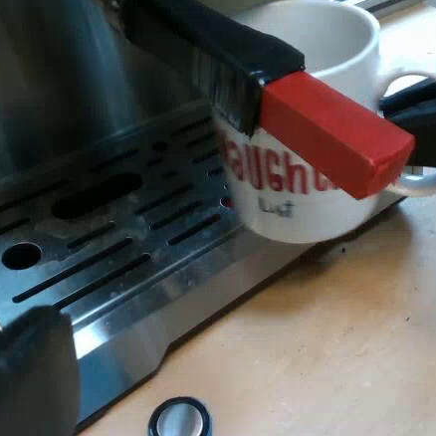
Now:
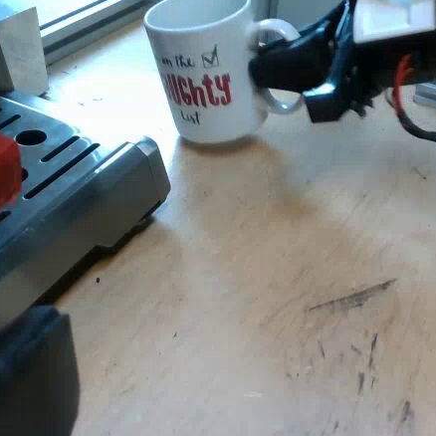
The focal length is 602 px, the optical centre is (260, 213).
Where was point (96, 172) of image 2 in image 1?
hidden
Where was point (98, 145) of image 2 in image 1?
hidden
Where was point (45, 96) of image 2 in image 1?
hidden
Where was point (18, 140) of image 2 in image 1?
hidden
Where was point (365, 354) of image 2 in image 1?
out of view
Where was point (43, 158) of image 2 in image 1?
hidden
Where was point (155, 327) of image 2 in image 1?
[391, 307]
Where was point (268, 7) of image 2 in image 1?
out of view
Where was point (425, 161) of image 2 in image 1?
out of view
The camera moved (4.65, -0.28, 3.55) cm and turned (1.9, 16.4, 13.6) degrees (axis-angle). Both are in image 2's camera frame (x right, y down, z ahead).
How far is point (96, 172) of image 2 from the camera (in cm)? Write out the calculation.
Same point in image 1: hidden, so can't triangulate
Estimated depth ~ 36.5 cm
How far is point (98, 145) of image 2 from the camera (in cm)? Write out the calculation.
Same point in image 1: hidden, so can't triangulate
Estimated depth ~ 38.8 cm
